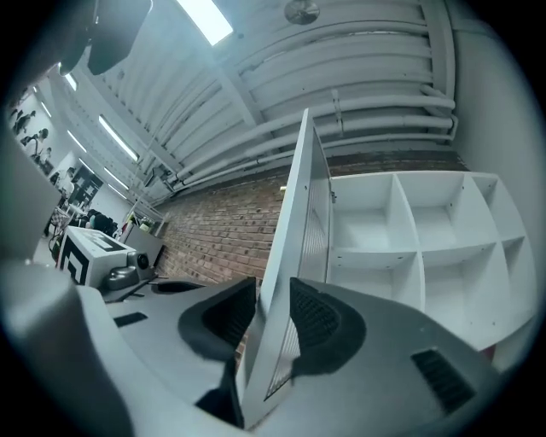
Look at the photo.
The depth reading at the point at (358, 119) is 27.0 in.
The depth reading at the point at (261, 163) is 49.8 in.
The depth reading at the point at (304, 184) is 6.4 in.
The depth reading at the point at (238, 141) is 42.5 in.
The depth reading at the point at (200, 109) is 45.6 in.
